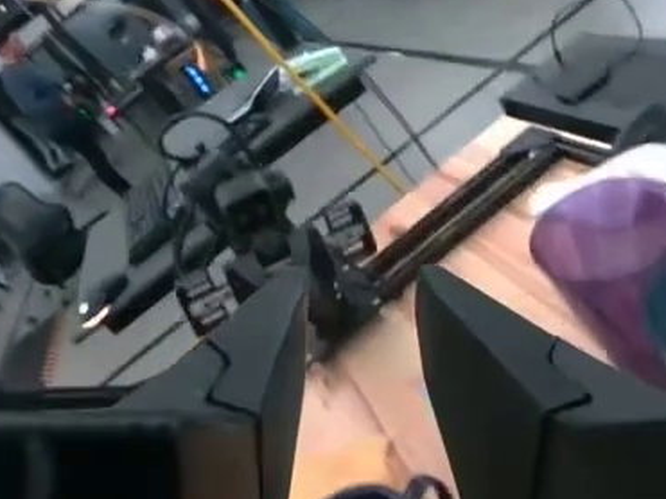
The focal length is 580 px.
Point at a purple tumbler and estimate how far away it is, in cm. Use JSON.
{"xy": [613, 232], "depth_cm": 36.5}
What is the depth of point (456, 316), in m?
0.086
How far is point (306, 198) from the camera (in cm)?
323.7
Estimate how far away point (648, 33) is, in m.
2.603
